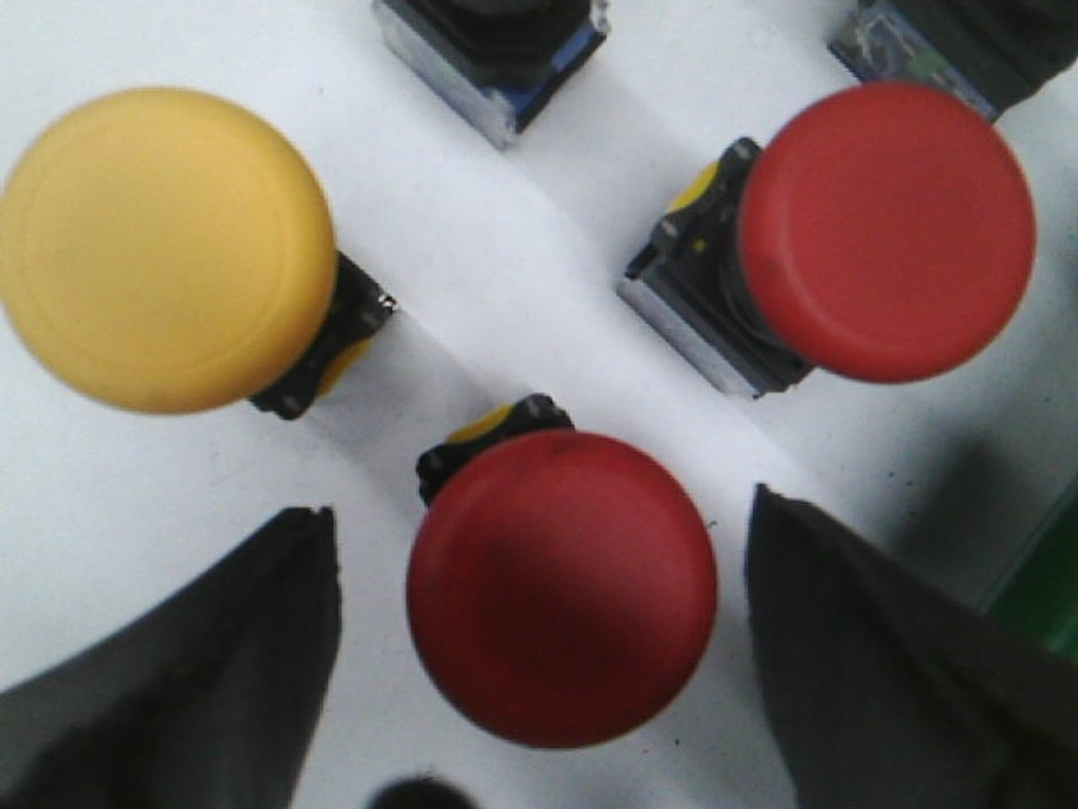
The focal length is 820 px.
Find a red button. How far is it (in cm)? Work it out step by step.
Pixel: (563, 582)
Edges: (450, 700), (670, 479)
Apparent span = √((670 − 450)² + (700 − 479)²) = 312 px
Actual span ≈ 3.7 cm
Distance = focal length × actual span ÷ apparent span = 820 × 3.7 ÷ 312 = 9.7 cm
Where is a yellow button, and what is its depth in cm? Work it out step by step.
Pixel: (170, 253)
Edges: (168, 90), (168, 412)
Apparent span = 412 − 90 = 322 px
Actual span ≈ 3.7 cm
Distance = focal length × actual span ÷ apparent span = 820 × 3.7 ÷ 322 = 9.4 cm
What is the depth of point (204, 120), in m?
0.096
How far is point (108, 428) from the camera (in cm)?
16.6
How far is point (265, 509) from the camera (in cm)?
16.8
